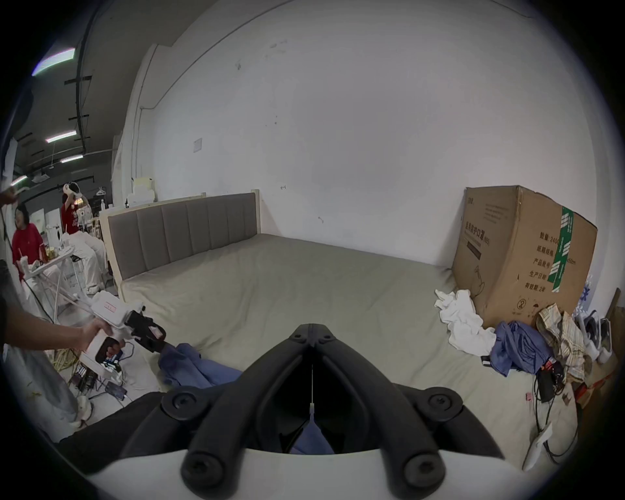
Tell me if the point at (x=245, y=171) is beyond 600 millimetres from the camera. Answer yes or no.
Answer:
Yes
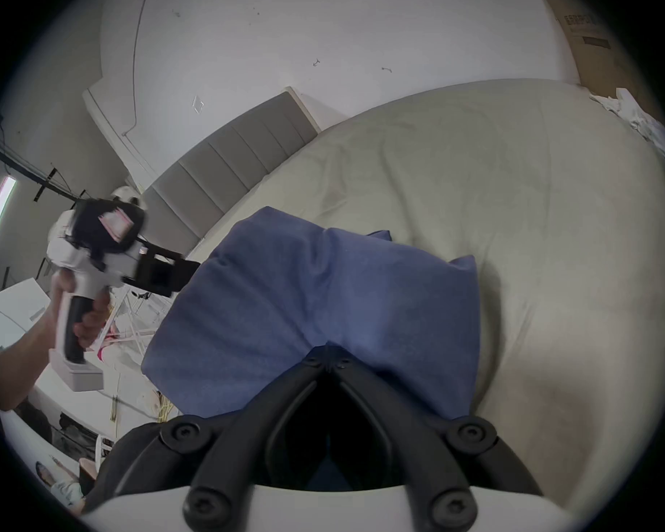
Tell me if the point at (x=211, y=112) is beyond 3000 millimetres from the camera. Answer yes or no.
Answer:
No
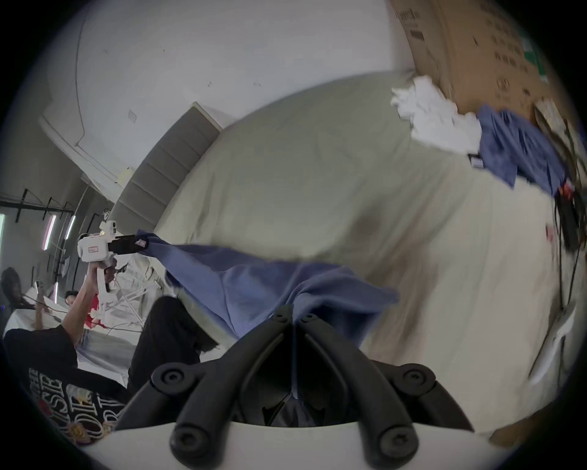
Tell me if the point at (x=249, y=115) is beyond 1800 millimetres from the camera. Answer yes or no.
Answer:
No
